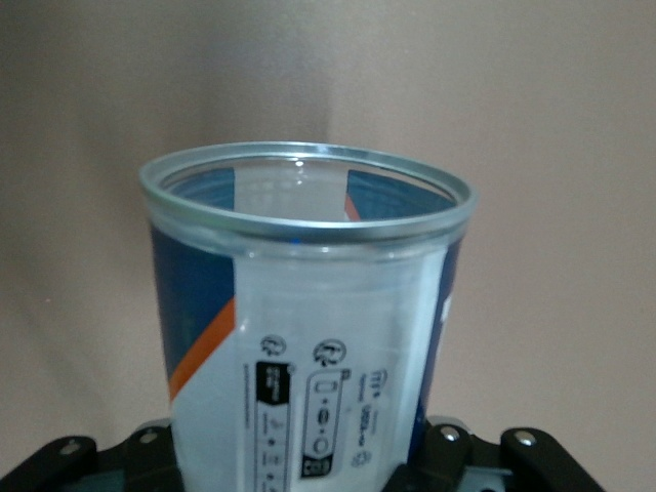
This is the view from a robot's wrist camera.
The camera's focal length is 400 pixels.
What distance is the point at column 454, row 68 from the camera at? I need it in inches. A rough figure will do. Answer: 9 in.
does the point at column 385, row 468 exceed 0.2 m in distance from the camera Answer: No.
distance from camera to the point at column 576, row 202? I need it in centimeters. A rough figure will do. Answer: 25 cm.
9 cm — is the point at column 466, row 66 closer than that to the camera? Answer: No.
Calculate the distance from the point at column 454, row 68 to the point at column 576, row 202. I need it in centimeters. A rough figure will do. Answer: 11 cm.
